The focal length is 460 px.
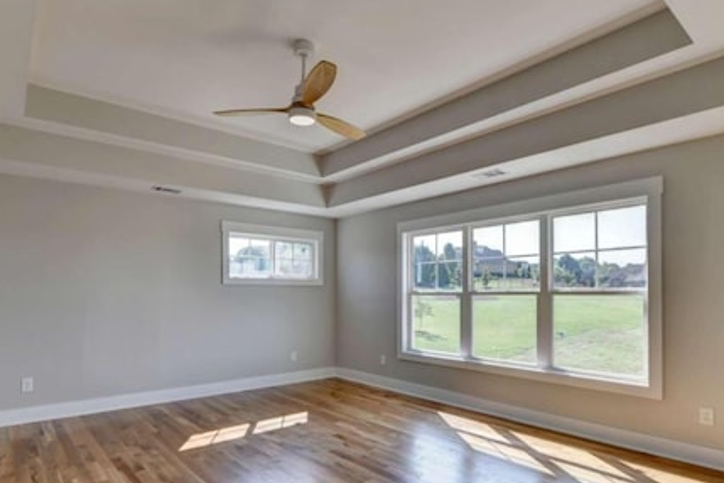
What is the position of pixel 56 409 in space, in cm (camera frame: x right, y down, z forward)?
(-303, 167, 424)

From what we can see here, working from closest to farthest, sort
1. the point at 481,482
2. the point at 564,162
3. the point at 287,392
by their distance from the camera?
the point at 481,482 < the point at 564,162 < the point at 287,392

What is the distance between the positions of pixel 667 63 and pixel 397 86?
1.74 m

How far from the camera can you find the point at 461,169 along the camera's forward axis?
4487mm

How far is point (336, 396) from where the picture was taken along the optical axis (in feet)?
17.5

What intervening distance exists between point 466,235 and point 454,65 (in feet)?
7.21

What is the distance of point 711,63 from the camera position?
9.98 feet

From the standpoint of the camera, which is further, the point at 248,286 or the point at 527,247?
the point at 248,286

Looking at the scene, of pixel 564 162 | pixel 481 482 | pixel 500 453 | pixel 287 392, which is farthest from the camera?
pixel 287 392

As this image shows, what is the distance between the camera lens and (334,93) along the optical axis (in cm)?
381

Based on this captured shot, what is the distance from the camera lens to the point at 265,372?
581 centimetres

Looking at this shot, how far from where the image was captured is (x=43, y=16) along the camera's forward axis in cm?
267

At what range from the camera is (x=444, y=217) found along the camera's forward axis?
17.3 feet

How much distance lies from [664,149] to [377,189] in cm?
268

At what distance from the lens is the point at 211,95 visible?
3766mm

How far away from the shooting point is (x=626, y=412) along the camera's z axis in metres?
3.72

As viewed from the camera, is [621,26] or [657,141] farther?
[657,141]

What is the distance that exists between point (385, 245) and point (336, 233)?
103 cm

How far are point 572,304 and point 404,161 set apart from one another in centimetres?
220

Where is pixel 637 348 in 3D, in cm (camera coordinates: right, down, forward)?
(225, 89, 380)

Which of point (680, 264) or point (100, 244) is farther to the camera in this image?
point (100, 244)

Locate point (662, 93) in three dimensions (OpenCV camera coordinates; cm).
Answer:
(197, -95, 325)

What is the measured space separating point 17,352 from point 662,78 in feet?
18.8
